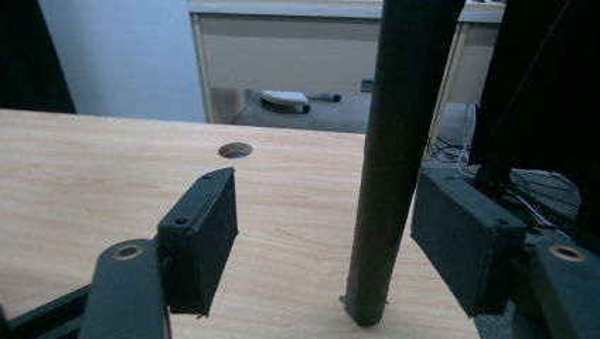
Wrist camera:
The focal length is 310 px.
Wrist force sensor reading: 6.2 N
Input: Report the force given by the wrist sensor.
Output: 6.2 N
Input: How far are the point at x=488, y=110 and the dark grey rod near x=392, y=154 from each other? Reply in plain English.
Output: Approximately 1240 millimeters.
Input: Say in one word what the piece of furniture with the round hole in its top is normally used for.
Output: Working
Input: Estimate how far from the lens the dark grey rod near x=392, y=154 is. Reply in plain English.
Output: It's 147 millimeters away.
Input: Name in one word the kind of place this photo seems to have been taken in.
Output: Office
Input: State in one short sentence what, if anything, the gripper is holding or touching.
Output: The gripper is open and does not appear to be holding anything.
